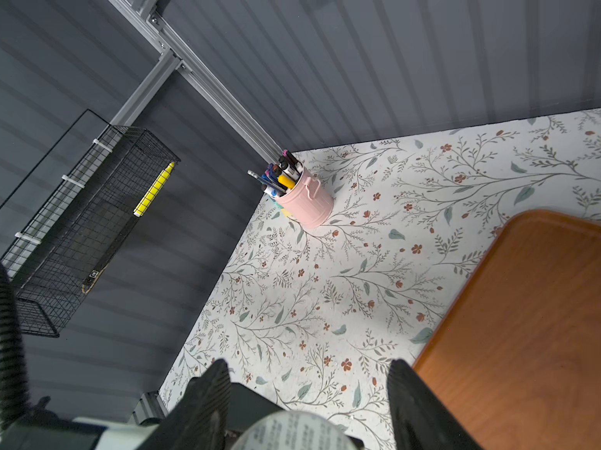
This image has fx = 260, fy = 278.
In my own camera frame, to point at the printed white disc at (293, 439) I have to go down.
The printed white disc at (293, 439) has a depth from the camera of 3 in.
